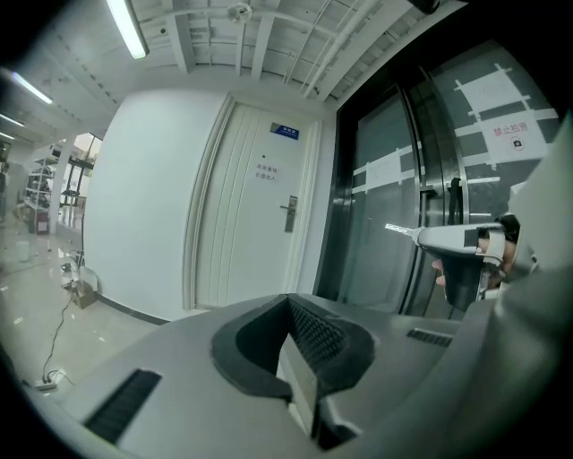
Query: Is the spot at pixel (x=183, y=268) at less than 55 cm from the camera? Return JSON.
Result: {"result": false}
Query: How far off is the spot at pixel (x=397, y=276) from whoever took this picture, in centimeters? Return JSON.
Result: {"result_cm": 65.3}
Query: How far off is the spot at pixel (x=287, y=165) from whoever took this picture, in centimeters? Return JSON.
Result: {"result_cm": 120.3}
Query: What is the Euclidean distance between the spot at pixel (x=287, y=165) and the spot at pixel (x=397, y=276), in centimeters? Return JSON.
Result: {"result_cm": 122.6}
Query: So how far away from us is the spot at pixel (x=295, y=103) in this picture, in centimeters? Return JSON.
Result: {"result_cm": 115.0}
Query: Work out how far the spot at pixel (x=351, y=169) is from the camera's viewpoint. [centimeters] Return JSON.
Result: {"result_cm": 118.5}
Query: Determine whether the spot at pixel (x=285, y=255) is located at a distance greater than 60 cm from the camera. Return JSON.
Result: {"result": true}
